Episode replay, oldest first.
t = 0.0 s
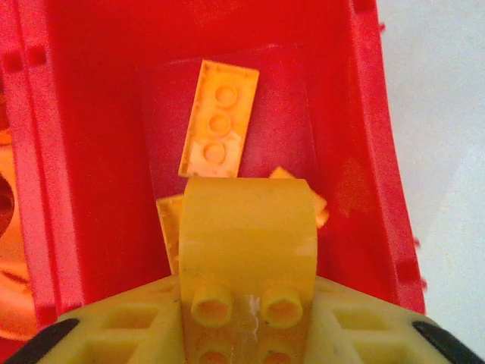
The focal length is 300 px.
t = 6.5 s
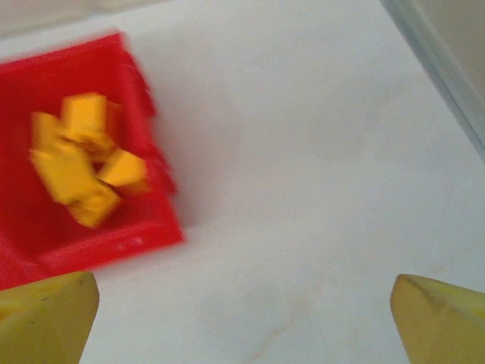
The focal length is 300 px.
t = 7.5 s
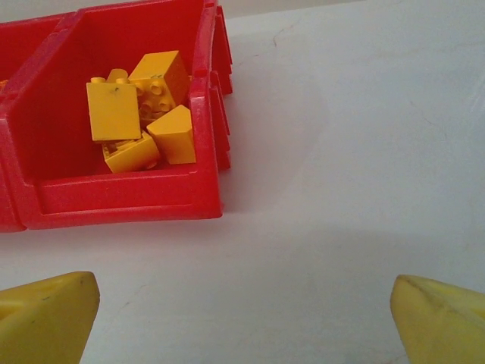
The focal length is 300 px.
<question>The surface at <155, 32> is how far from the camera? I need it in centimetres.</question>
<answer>24.9 cm</answer>
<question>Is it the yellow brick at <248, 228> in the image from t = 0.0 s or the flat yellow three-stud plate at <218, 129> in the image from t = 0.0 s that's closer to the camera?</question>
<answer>the yellow brick</answer>
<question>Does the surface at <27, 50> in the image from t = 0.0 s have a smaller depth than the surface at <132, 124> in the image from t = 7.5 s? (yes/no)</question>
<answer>yes</answer>
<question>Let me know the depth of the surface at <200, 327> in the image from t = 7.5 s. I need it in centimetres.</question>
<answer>15.2 cm</answer>
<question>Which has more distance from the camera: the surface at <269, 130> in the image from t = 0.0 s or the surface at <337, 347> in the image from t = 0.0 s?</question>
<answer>the surface at <269, 130> in the image from t = 0.0 s</answer>
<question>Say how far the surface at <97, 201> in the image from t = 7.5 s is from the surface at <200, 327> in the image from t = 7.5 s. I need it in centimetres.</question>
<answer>8.8 cm</answer>
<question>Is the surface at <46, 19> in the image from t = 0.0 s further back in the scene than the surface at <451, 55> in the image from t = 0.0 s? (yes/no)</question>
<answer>no</answer>
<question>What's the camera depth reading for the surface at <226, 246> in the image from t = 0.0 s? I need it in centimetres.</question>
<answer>6.8 cm</answer>
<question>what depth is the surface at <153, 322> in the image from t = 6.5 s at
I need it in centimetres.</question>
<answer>23.8 cm</answer>
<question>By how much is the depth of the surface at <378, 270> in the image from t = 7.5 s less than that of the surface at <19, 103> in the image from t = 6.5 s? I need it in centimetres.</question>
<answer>9.4 cm</answer>
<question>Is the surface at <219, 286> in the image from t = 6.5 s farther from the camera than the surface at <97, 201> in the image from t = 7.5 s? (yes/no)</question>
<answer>yes</answer>
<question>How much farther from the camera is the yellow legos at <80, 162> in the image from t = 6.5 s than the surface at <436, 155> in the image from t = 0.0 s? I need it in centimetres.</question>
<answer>6.6 cm</answer>
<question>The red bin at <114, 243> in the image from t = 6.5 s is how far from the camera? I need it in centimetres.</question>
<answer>22.0 cm</answer>
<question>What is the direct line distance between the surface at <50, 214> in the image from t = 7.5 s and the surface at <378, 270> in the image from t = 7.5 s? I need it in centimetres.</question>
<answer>18.3 cm</answer>
